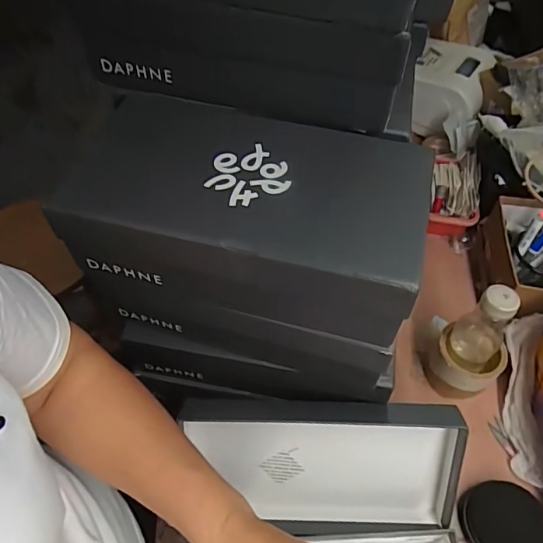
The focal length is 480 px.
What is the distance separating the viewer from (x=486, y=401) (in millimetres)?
658

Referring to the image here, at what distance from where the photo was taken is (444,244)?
0.848m

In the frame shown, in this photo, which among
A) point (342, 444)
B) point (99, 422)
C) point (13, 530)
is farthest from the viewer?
point (342, 444)

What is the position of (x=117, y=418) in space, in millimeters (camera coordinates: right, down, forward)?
(-117, 112, 362)

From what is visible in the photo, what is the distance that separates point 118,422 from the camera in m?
0.361

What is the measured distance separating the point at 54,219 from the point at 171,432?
0.194 meters

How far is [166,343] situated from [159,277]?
126 millimetres

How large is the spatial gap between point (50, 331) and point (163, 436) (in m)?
0.114

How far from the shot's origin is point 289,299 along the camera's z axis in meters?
0.391

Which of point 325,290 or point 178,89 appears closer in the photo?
point 325,290

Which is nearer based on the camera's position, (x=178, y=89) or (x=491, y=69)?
(x=178, y=89)

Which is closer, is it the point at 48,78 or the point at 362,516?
the point at 48,78

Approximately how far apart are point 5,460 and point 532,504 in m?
0.569

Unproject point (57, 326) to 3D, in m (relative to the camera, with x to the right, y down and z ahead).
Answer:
(-0.156, 0.040, 0.346)

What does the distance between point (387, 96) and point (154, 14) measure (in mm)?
213

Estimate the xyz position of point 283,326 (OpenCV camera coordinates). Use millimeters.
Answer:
(11, 49, 428)

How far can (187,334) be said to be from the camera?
0.504 meters

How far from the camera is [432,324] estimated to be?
76.0 cm

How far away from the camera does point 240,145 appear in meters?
0.409

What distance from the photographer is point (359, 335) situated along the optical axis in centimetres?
40.8

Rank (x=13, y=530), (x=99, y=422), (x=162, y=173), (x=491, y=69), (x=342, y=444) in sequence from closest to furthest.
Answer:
1. (x=13, y=530)
2. (x=99, y=422)
3. (x=162, y=173)
4. (x=342, y=444)
5. (x=491, y=69)

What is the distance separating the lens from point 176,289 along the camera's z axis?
427mm

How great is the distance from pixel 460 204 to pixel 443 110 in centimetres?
21.3
